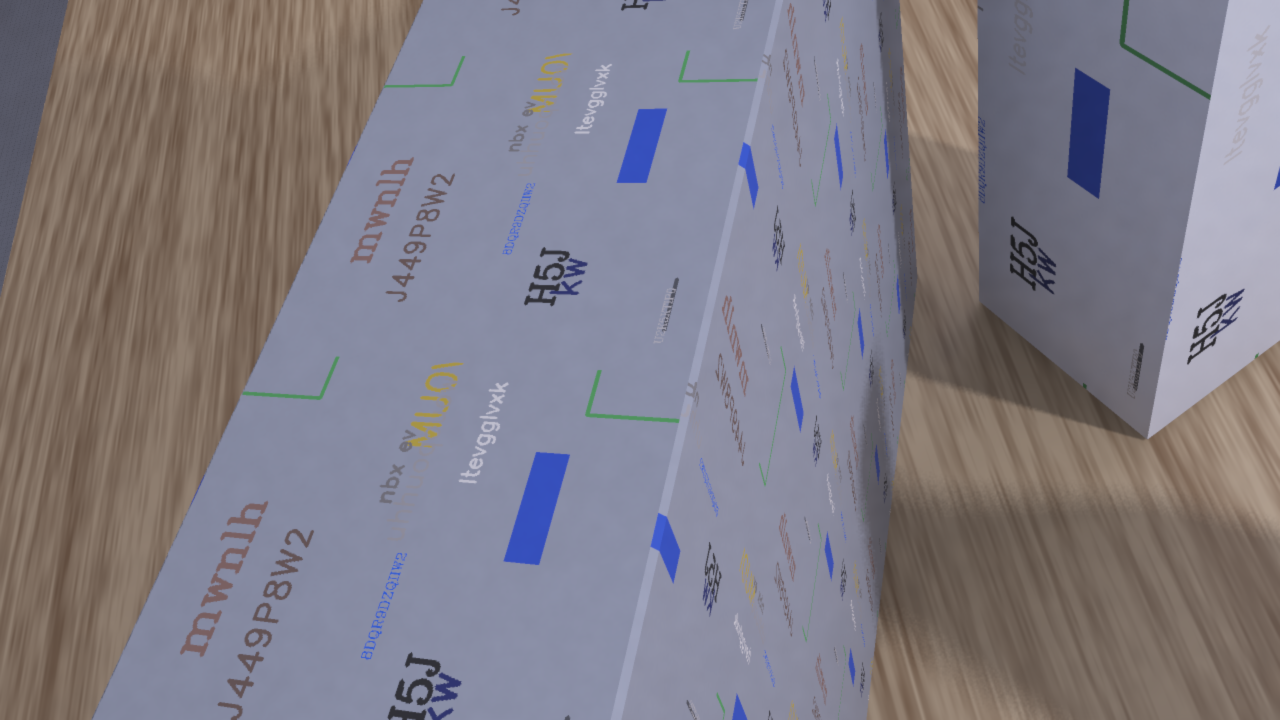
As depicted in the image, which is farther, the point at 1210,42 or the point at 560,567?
the point at 1210,42

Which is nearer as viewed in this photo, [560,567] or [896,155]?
[560,567]

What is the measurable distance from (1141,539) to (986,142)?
11.5 centimetres

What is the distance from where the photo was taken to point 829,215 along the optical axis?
0.766ft

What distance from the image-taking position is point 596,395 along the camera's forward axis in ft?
0.484

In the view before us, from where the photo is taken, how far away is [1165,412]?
356 millimetres

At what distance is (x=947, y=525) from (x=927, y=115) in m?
0.166

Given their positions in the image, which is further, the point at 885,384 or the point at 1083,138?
the point at 885,384

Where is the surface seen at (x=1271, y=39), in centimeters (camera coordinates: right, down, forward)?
(12.8, -6.5, 25.9)

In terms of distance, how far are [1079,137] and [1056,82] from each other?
1.5cm

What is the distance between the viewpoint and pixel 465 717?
0.127 m

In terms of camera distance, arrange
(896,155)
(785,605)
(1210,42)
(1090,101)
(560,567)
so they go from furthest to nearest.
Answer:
1. (896,155)
2. (1090,101)
3. (1210,42)
4. (785,605)
5. (560,567)

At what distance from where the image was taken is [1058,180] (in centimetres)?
32.5

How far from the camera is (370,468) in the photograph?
0.486 feet

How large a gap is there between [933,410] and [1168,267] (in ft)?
0.309

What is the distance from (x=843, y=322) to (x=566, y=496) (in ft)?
0.422

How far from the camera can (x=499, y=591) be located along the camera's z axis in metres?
0.135

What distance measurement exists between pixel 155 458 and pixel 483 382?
1.059ft

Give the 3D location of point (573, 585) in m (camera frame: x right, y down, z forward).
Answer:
(-0.007, 0.024, 0.133)

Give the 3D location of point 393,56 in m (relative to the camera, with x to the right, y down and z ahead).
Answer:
(-0.105, -0.129, 0.543)

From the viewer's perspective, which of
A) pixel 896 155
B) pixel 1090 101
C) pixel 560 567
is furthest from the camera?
pixel 896 155

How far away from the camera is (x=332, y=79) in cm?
54.3

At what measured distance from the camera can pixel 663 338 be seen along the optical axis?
0.493 feet
